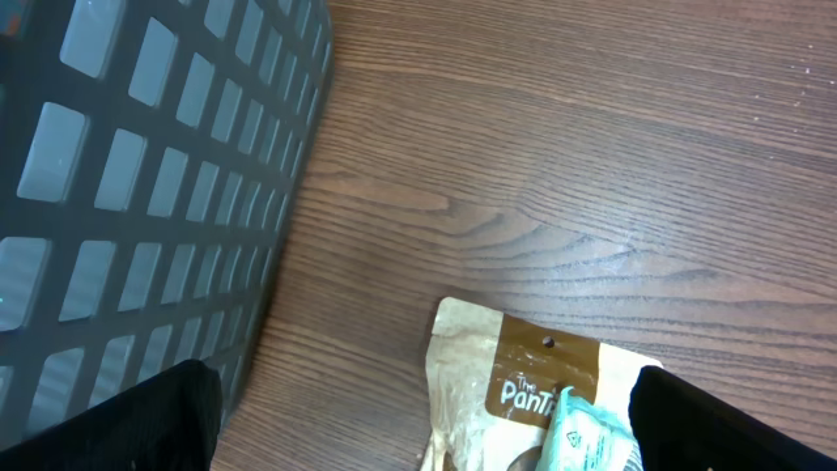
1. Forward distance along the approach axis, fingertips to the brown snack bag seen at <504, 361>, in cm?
13.7 centimetres
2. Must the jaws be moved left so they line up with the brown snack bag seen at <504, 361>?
Nope
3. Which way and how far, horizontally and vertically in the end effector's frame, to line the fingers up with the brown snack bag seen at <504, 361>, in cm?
Right 5.4 centimetres and down 11.8 centimetres
